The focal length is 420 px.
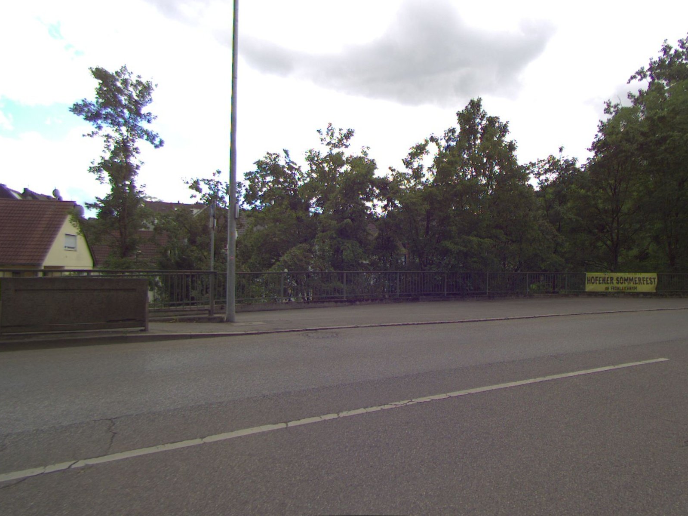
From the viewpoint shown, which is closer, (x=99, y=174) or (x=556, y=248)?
(x=99, y=174)

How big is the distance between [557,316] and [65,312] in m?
11.3

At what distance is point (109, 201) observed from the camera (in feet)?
50.7

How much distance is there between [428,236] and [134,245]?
11.9 metres

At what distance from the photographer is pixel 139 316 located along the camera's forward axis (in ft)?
25.6

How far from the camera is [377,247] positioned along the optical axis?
21387mm

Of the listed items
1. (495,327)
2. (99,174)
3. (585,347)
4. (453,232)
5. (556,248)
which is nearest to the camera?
(585,347)

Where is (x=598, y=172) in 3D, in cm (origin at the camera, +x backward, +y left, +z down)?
(-2367, -1466, -474)

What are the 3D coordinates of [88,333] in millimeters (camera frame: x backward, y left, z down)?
(-7261, 4234, 1218)

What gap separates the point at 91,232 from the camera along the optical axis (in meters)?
16.4

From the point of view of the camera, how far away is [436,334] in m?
8.27

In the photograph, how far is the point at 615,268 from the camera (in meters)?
24.2

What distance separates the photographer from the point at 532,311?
12.1 m

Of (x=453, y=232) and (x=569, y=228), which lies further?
(x=569, y=228)

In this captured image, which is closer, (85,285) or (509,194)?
(85,285)

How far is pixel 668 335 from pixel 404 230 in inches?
468

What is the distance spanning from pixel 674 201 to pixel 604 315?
15.9 m

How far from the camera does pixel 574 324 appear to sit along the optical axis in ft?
32.6

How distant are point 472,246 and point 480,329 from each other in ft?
35.6

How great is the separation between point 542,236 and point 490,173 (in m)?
4.13

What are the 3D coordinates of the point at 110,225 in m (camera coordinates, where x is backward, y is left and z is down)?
(-15.81, 8.44, -1.12)

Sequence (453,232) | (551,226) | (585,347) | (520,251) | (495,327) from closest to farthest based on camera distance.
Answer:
(585,347) < (495,327) < (453,232) < (551,226) < (520,251)

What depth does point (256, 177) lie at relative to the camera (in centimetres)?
2229
